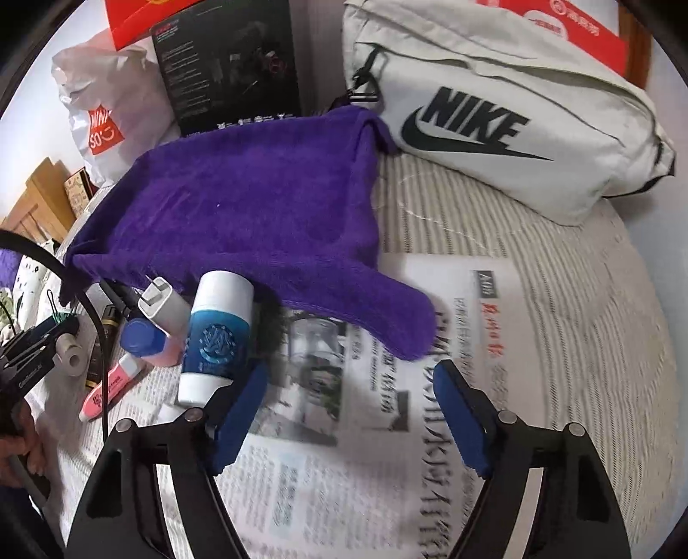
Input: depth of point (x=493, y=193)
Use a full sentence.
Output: The distance from the camera to point (x=493, y=193) is 22.2 centimeters.
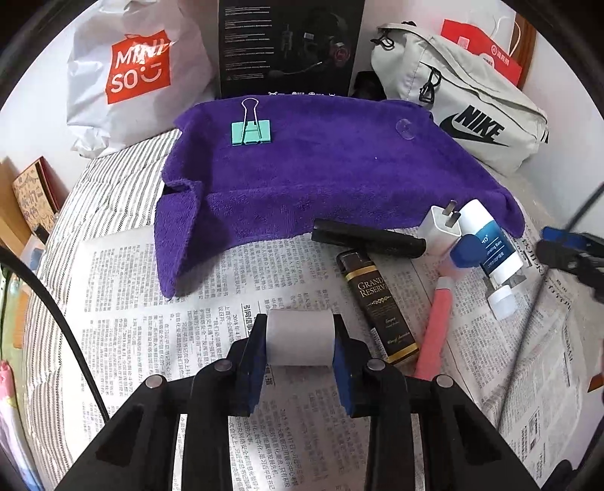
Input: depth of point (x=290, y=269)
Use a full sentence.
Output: The distance from the camera to point (x=290, y=269) is 14.7 centimeters.
